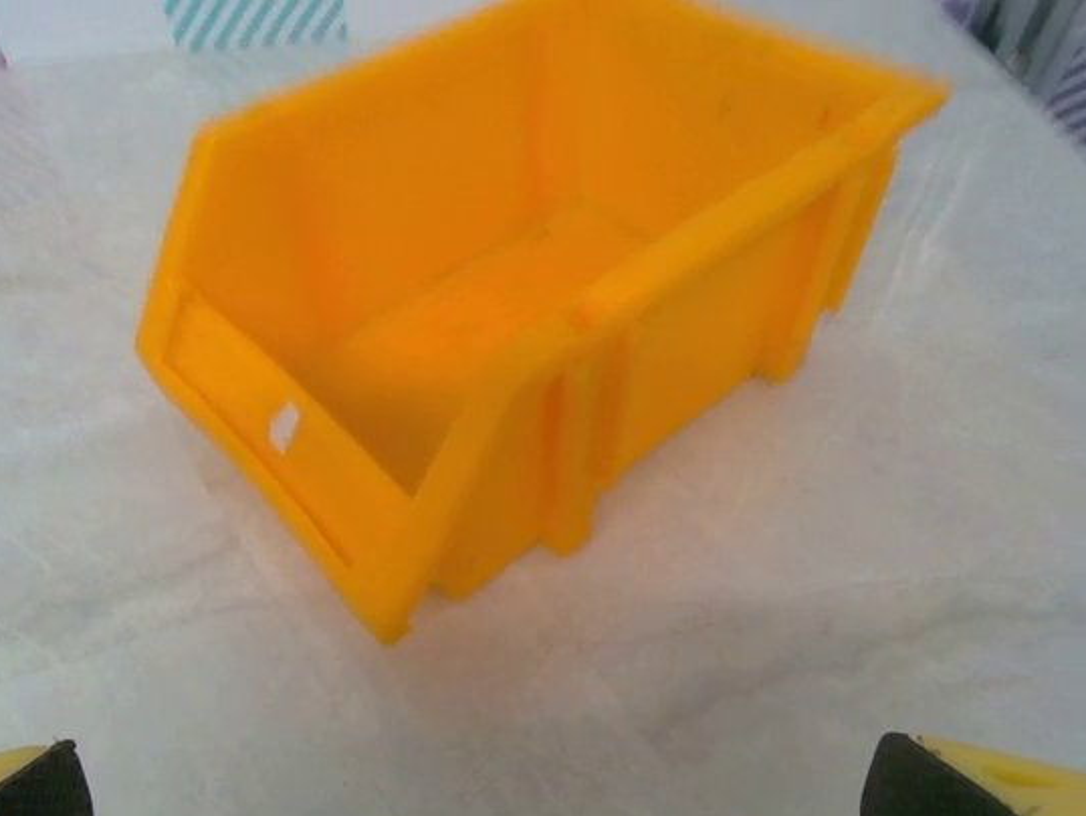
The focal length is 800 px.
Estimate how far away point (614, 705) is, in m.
0.18
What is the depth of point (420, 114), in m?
0.23
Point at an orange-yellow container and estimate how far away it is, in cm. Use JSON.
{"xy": [469, 265], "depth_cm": 27.6}
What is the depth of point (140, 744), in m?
0.18
